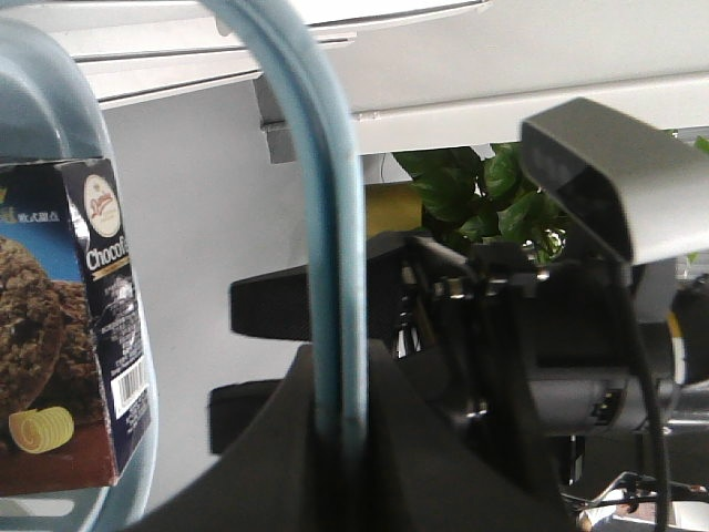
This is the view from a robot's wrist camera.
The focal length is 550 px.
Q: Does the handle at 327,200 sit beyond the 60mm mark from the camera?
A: Yep
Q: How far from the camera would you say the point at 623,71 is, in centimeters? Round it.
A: 124cm
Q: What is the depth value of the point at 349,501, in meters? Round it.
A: 0.08m
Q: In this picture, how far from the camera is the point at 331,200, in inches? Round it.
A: 3in
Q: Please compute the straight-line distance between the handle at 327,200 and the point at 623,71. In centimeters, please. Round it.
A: 137cm
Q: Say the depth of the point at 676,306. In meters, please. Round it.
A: 0.20m
